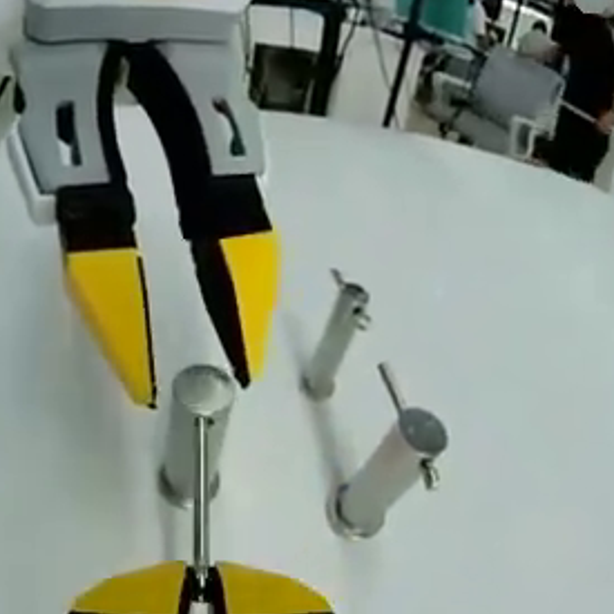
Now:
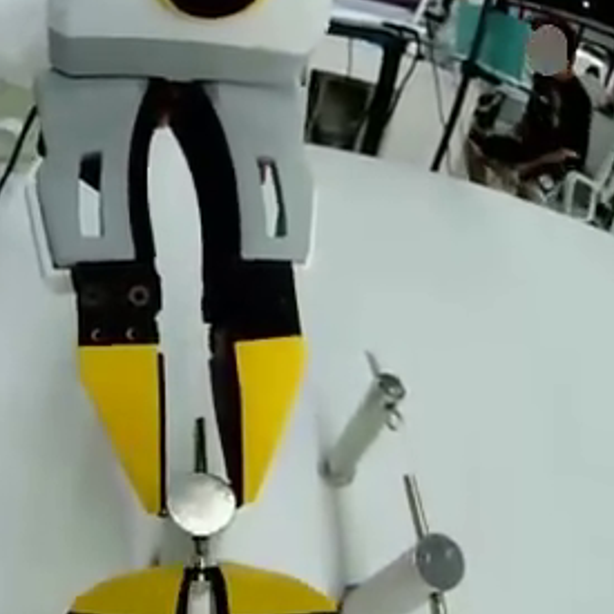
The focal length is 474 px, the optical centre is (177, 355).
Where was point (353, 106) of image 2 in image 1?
[298, 75]
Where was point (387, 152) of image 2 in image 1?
[335, 115]
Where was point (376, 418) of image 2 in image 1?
[346, 328]
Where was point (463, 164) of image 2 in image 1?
[411, 122]
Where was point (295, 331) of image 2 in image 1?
[267, 227]
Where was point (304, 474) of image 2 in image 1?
[287, 392]
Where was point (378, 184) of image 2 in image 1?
[331, 139]
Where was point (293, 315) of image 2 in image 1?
[263, 216]
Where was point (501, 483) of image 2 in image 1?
[473, 390]
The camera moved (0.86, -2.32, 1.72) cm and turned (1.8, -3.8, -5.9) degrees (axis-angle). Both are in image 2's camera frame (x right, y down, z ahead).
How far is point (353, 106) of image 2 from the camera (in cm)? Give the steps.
Same point in image 1: (298, 75)
Lens distortion: too large to triangulate
Depth ≈ 187.1 cm
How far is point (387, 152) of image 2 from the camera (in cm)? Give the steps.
Same point in image 1: (335, 115)
Lens distortion: too large to triangulate
Depth ≈ 184.0 cm
